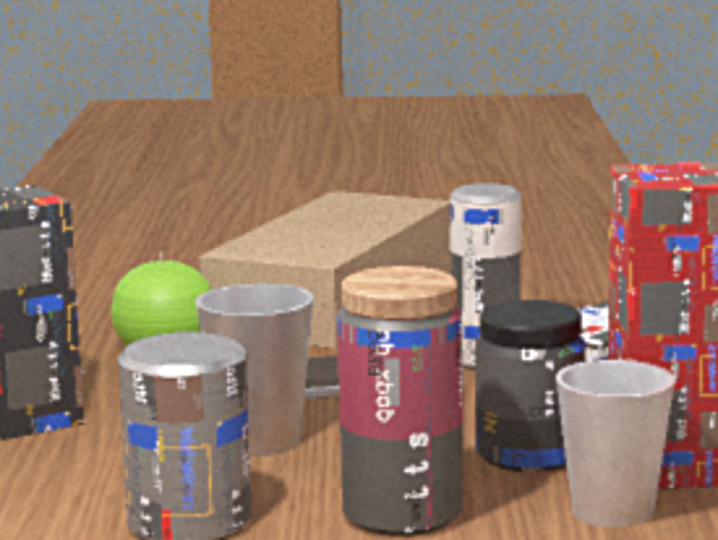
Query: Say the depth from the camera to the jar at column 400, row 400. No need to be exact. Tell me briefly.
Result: The depth is 107 cm.
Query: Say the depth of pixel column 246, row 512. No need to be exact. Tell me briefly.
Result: The depth is 110 cm.
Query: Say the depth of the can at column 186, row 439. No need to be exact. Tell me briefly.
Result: The depth is 107 cm.
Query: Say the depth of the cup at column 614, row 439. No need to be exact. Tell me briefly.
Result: The depth is 108 cm.
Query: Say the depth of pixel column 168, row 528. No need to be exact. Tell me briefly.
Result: The depth is 108 cm.
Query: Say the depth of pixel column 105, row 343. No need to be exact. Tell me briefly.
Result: The depth is 148 cm.
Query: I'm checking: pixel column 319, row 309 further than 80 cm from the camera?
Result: yes
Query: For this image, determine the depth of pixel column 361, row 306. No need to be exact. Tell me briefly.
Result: 106 cm from the camera.
